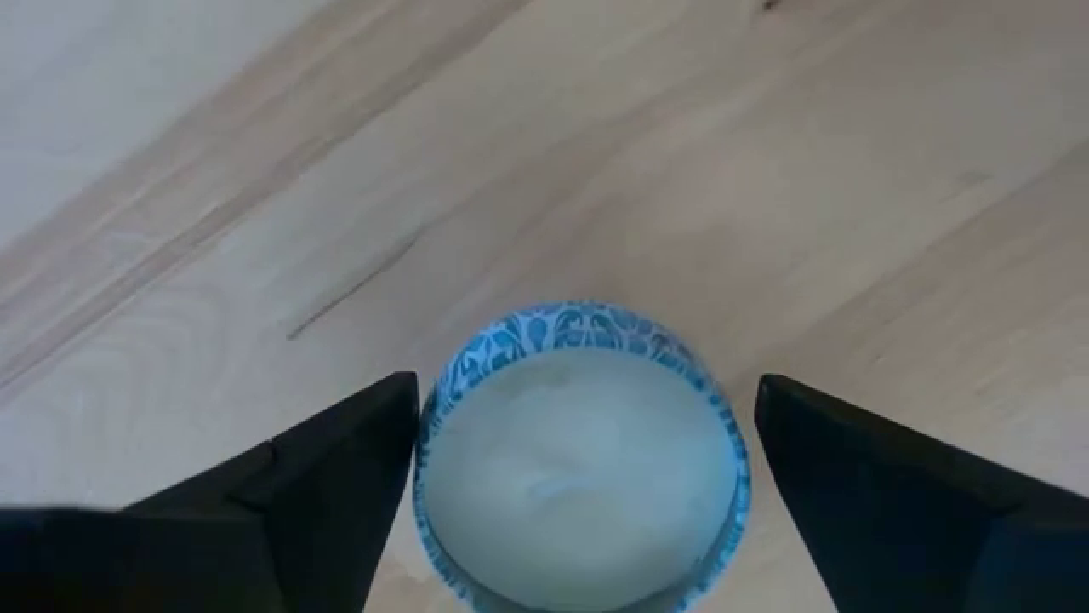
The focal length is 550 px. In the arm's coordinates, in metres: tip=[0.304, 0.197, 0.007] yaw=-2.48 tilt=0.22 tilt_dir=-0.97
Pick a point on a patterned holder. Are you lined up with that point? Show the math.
Patterned holder: at (541, 329)
Where the gripper would land: (594, 398)
Offset right in the image ~ -0.011 m
Offset up in the image ~ 0.017 m
Image right, in the arm's axes = (cos(yaw), sin(yaw)) = (cos(-2.48), sin(-2.48)) = (-0.789, -0.614)
Image up, in the arm's axes = (-sin(yaw), cos(yaw)) = (0.614, -0.789)
Move = offset right * image right + offset up * image up = -0.011 * (-0.789, -0.614) + 0.017 * (0.614, -0.789) = (0.019, -0.007) m
Goal = tip + move = (0.304, 0.197) + (0.019, -0.007) = (0.323, 0.190) m
Length of the move = sqrt(0.019**2 + (-0.007)**2) = 0.02025 m
Lined up (within 0.02 m)? 0.02025 >= 0.02, so no
